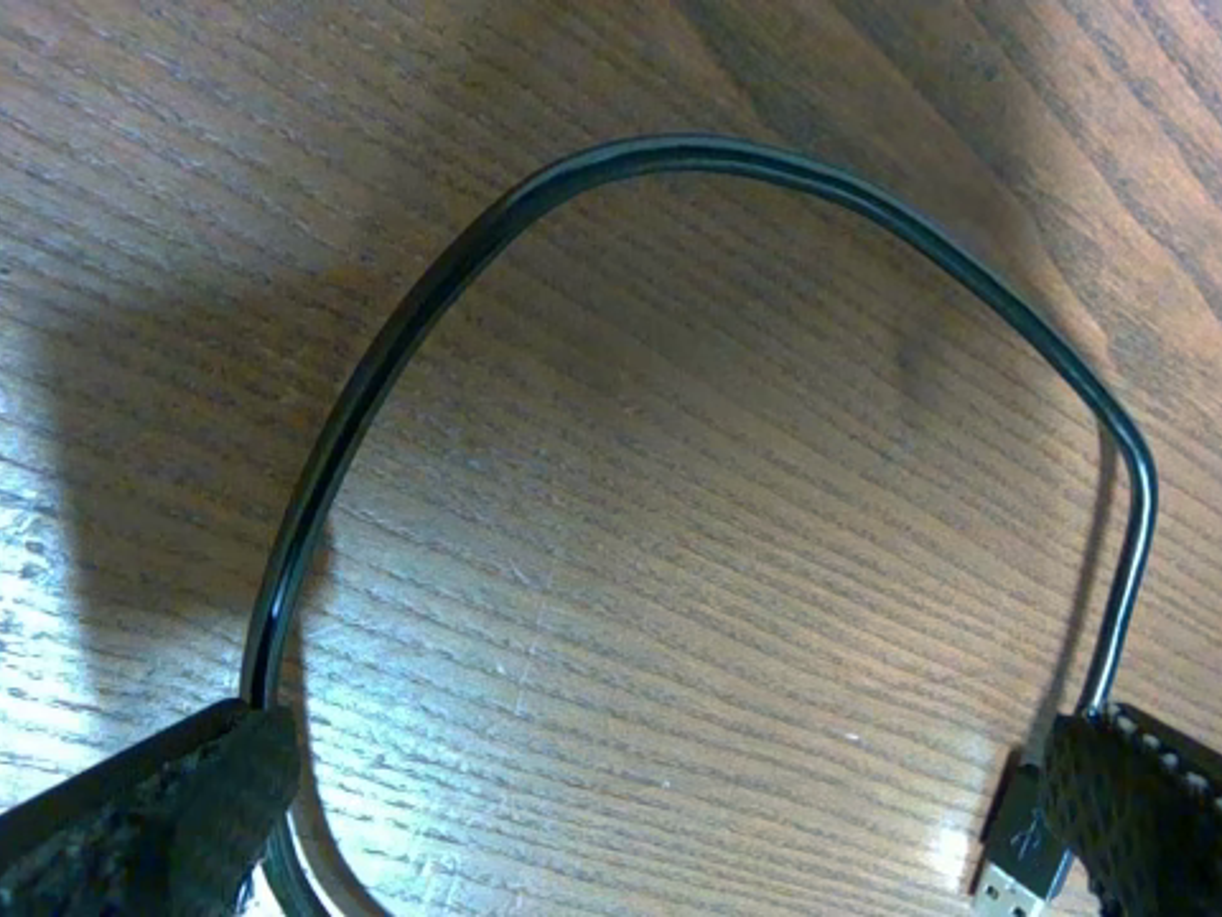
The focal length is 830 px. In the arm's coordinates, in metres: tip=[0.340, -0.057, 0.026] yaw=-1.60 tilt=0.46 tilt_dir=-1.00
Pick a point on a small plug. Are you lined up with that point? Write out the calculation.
Small plug: at (1029, 862)
Spot straight below the gripper: (580, 633)
Error right in the picture ~ 0.089 m
Error up in the picture ~ -0.058 m
Picture right, in the arm's axes = (cos(yaw), sin(yaw)) = (cos(-1.60), sin(-1.60)) = (-0.029, -1.000)
Picture up, in the arm's axes = (-sin(yaw), cos(yaw)) = (1.000, -0.029)
Move = error right * picture right + error up * picture up = 0.089 * (-0.029, -1.000) + (-0.058) * (1.000, -0.029) = (-0.061, -0.087) m
Goal = tip + move = (0.340, -0.057) + (-0.061, -0.087) = (0.279, -0.144) m
Distance to move = sqrt((-0.061)**2 + (-0.087)**2) = 0.106 m
Lined up (within 0.02 m)? 0.106 >= 0.02, so no
